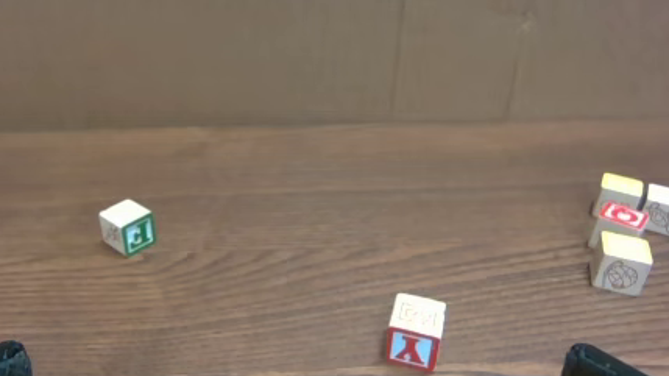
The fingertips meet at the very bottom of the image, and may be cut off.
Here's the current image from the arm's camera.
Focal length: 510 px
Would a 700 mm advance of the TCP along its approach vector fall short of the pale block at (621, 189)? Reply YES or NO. NO
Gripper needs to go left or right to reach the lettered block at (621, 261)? The answer is right.
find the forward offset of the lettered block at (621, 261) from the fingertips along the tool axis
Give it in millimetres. Roughly 219 mm ahead of the tips.
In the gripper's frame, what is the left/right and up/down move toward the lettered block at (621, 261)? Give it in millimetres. It's 229 mm to the right and 123 mm down in the gripper's frame.
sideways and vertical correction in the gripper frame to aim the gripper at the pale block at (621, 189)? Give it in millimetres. In the gripper's frame, pointing the fingers straight at the pale block at (621, 189) calls for a shift of 280 mm to the right and 113 mm down.
